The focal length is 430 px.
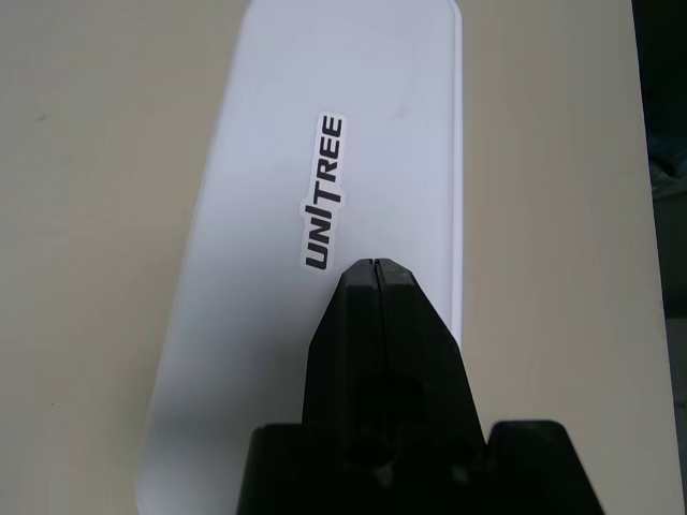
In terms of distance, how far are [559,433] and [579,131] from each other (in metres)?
0.152

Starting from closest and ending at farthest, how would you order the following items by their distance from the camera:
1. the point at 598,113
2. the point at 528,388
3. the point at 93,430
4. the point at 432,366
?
1. the point at 432,366
2. the point at 93,430
3. the point at 528,388
4. the point at 598,113

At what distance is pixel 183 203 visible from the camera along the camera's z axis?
0.461ft

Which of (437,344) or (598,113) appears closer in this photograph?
(437,344)

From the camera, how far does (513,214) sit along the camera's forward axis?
0.533 ft

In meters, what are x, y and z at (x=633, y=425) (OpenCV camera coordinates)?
(0.094, 0.054, 0.136)

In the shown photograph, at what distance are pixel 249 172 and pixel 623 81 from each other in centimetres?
16.7

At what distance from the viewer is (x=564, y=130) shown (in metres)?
0.175

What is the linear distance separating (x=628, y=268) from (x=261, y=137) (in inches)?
5.54

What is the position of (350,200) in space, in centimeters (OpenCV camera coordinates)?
(0.2, -2.0, 14.2)

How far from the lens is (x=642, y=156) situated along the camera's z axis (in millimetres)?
170

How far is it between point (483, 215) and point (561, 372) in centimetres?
6.3

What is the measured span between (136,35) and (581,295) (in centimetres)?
19.7

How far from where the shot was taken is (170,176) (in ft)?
0.470

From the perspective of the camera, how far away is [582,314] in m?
0.149

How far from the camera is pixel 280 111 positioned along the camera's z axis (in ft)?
0.488

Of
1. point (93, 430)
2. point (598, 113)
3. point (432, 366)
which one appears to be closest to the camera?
point (432, 366)

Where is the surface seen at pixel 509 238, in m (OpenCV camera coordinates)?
(0.062, -0.008, 0.159)

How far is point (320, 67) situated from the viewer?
0.158m

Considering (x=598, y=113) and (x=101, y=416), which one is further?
(x=598, y=113)

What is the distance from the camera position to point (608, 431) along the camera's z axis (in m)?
0.135

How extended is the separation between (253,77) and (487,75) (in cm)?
10.3

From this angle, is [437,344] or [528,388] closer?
[437,344]
